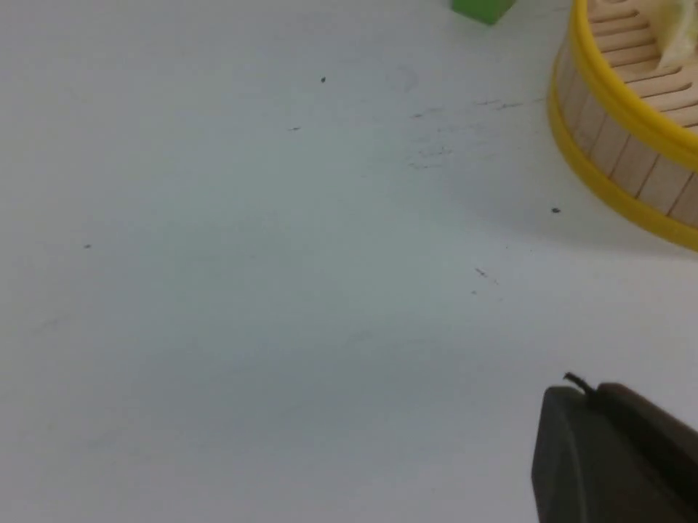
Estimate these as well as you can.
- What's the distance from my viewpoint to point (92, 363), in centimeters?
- 33.1 cm
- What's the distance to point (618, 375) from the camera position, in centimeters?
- 32.3 cm
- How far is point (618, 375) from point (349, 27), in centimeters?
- 29.8 cm
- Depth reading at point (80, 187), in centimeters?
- 39.6 cm
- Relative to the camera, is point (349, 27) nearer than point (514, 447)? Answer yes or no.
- no
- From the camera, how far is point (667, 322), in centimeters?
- 33.8 cm
